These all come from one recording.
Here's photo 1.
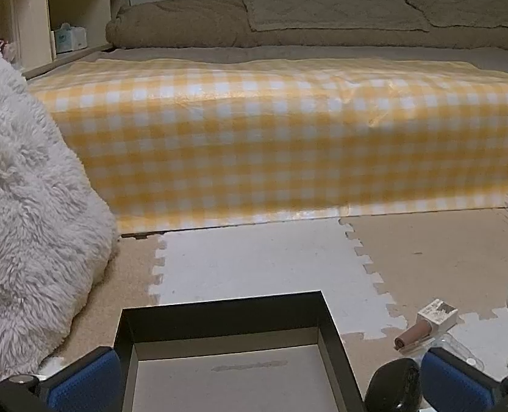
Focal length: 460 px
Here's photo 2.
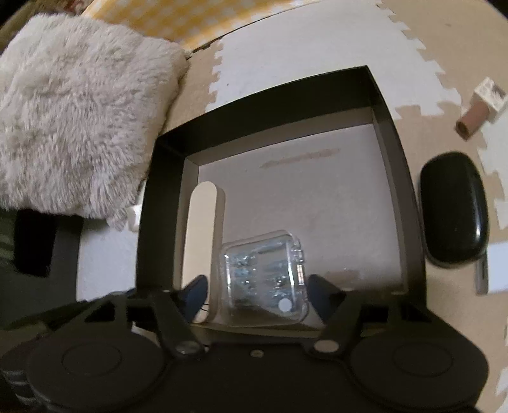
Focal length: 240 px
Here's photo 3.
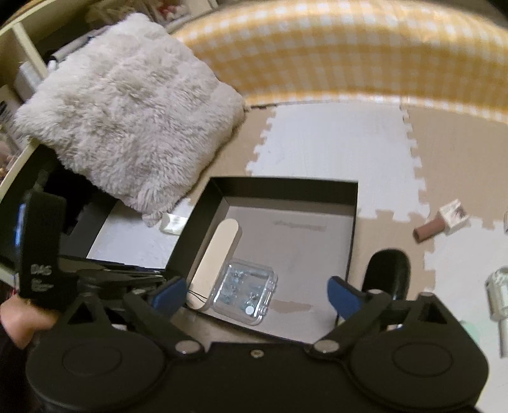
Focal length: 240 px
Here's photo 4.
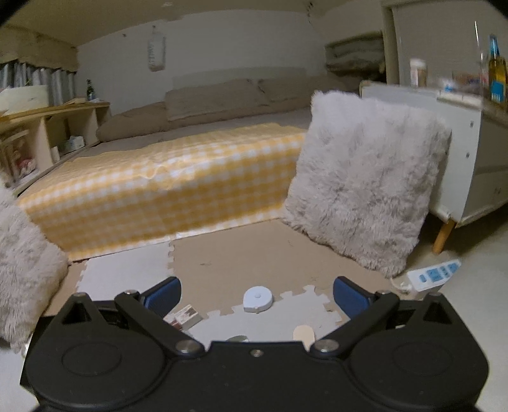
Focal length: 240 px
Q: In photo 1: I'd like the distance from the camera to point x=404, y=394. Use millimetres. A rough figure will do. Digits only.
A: 337
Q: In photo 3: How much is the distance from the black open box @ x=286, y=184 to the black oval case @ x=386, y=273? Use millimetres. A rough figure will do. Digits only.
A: 155
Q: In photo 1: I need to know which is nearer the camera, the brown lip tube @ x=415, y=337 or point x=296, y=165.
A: brown lip tube @ x=415, y=337
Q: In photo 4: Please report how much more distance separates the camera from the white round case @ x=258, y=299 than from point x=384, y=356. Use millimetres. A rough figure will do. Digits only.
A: 364
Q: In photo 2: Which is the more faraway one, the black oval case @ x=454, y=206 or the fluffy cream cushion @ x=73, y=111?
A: fluffy cream cushion
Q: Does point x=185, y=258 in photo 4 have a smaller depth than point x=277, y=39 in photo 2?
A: no
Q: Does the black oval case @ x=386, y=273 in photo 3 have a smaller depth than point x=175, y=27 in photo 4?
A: yes
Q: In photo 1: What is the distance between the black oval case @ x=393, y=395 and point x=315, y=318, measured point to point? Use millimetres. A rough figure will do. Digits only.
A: 123
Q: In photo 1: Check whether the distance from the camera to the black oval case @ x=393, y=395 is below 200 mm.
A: no
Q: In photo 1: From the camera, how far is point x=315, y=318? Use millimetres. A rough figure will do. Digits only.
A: 441
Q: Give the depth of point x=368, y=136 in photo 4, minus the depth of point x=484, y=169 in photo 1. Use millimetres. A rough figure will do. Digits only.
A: -304
